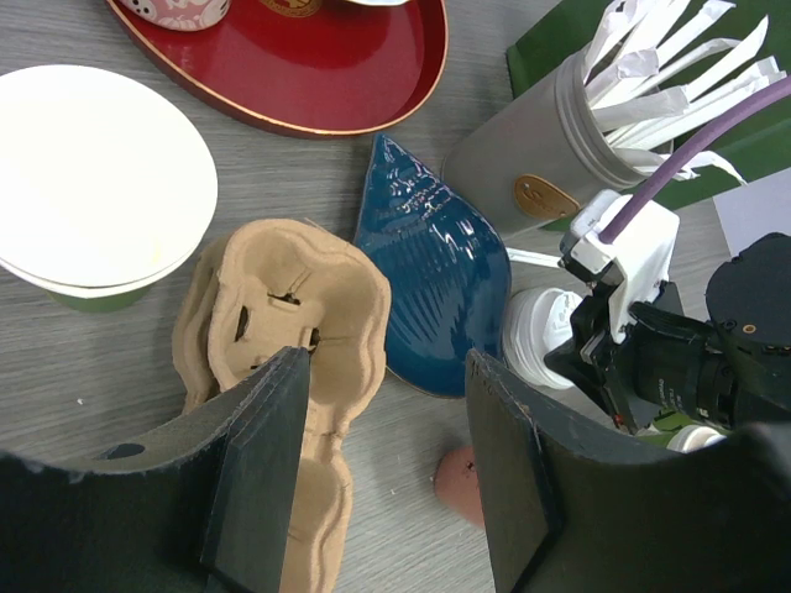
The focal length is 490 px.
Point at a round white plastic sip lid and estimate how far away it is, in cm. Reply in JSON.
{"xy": [108, 176], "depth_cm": 18.0}
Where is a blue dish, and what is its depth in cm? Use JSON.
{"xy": [440, 256], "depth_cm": 39.6}
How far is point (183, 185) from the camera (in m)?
0.195
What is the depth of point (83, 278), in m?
0.173
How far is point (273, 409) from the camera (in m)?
0.106
